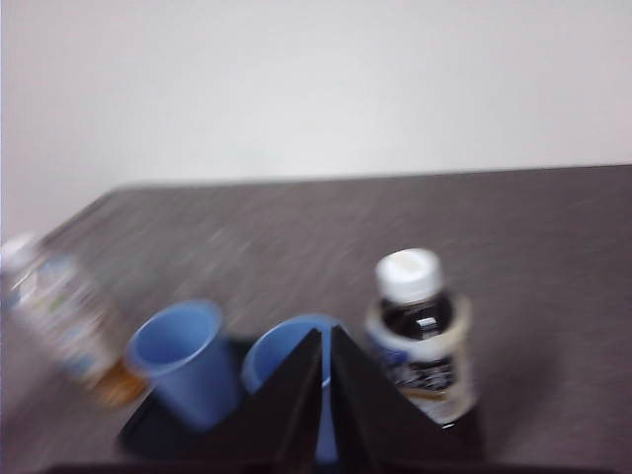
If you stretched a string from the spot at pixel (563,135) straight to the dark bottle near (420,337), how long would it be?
Approximately 53.2 cm.
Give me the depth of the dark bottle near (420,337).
About 24.7 cm.
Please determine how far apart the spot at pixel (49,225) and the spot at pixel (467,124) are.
approx 105.6 cm
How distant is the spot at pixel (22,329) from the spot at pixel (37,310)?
I'd say 32.1 cm.
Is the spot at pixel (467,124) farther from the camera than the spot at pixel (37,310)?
Yes.
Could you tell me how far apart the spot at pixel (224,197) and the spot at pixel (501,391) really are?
Just about 61.9 cm.
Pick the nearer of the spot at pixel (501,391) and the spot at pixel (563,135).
The spot at pixel (501,391), it seems.
